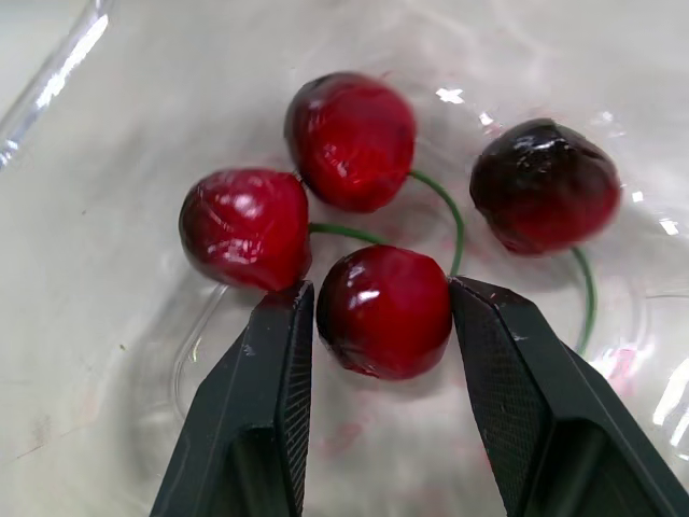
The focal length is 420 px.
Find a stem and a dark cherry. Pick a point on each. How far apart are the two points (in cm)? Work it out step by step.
Stem: at (460, 232), depth ≈ 11.9 cm
Dark cherry: at (546, 189), depth ≈ 9.4 cm
Gap in the image plane ≈ 1.5 cm
Depth gap = 11.9 − 9.4 = 2.5 cm
Straight-line distance = √(gap in the image plane² + depth gap²) = √(1.5² + 2.5²) = 2.9 cm
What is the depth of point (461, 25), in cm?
12.4
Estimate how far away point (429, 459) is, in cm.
11.3
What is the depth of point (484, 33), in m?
0.12
